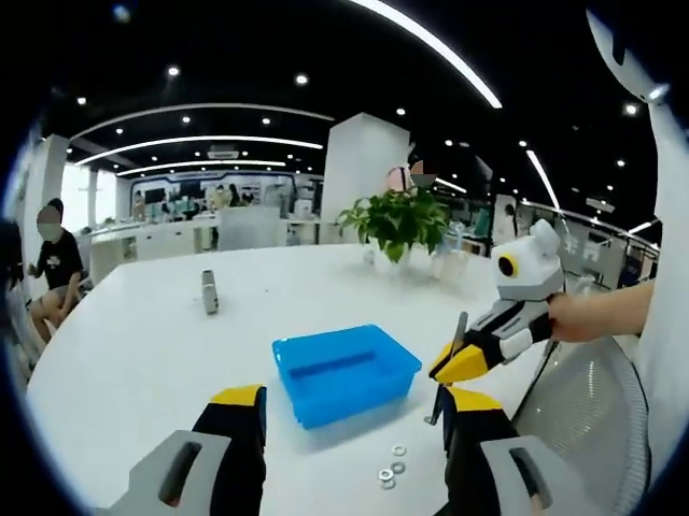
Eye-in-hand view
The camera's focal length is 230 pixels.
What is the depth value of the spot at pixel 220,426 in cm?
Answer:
6.1cm from the camera.
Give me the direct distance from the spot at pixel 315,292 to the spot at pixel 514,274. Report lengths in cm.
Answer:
It comes to 49.1cm.
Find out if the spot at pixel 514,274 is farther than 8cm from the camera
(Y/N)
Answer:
Y
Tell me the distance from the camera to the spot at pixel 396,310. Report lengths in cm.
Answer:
Its depth is about 54.9cm.
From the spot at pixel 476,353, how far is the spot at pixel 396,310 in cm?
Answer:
approx 37.6cm
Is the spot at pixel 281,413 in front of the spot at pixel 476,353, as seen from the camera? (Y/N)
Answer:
N
